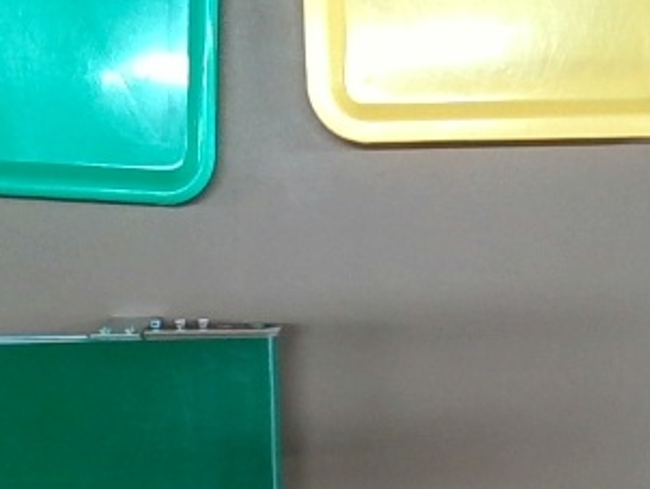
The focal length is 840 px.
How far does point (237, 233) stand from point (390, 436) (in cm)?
17.5

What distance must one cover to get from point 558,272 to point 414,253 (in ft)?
0.32

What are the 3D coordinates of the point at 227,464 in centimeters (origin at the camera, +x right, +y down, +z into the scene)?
(-6.1, 13.7, 50.9)

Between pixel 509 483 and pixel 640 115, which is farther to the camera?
pixel 509 483

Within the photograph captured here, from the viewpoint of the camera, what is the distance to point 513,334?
0.56 metres

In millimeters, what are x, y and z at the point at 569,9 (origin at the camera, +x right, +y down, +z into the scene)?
(157, -149, 548)

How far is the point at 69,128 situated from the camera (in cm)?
55.9

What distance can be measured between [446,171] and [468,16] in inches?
3.86

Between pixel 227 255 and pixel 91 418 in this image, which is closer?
pixel 91 418

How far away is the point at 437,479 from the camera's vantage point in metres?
0.57

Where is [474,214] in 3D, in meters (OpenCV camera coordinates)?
(0.100, -0.019, 0.559)

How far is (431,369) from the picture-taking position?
567mm

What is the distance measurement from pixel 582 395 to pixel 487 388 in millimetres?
67

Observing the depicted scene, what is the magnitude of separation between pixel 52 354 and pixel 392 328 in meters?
0.22

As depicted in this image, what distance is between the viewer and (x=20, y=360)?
0.50 meters

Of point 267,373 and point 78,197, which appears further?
point 78,197

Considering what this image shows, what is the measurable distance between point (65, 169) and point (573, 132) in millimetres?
328

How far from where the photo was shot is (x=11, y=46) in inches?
21.89

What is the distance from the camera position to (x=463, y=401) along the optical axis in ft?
1.87

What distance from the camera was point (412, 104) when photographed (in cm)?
55.3

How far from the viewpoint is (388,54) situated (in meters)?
0.55
